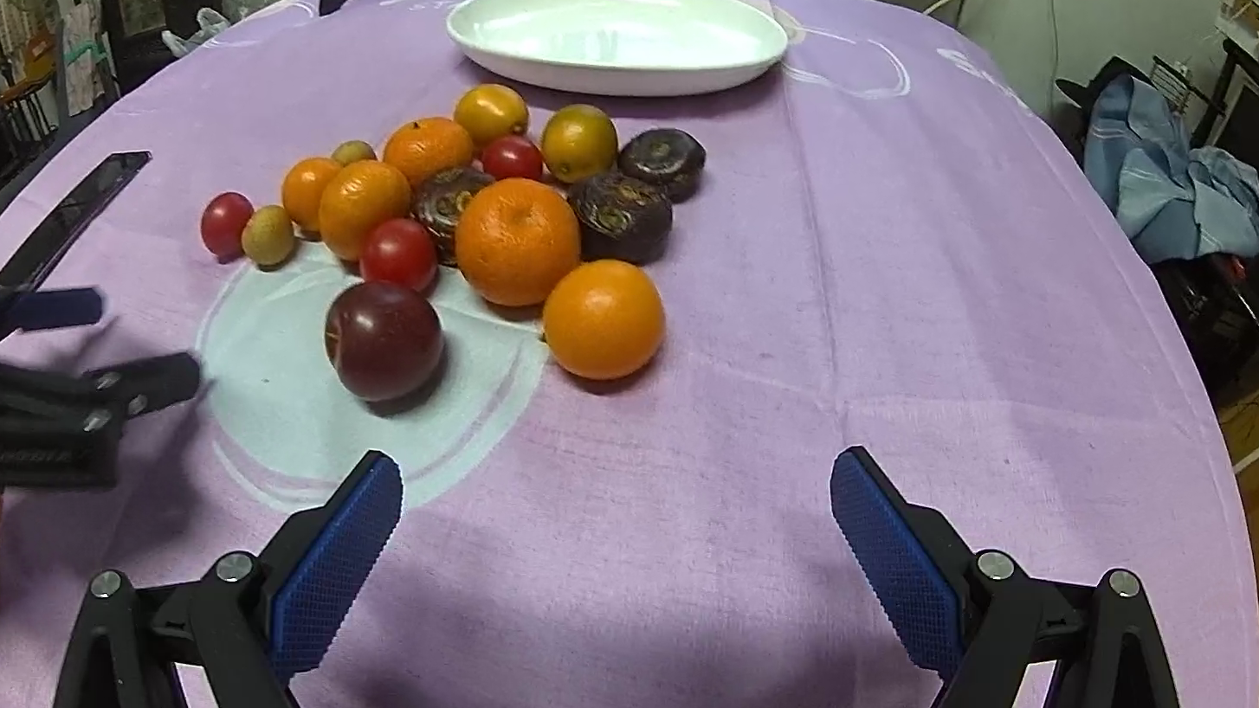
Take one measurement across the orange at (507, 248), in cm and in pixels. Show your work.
Actual span ≈ 4.5 cm
Edge pixels: (471, 286), (560, 194)
Apparent span = √((560 - 471)² + (286 - 194)²) = 128 px
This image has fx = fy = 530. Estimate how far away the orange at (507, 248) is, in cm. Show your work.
Distance from the camera = focal length × actual span / apparent span = 530 × 4.5 / 128 = 18.6 cm
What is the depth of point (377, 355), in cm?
14.5
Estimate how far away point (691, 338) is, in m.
0.190
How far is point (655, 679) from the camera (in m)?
0.110
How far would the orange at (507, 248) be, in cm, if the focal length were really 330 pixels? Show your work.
Distance from the camera = focal length × actual span / apparent span = 330 × 4.5 / 128 = 11.6 cm
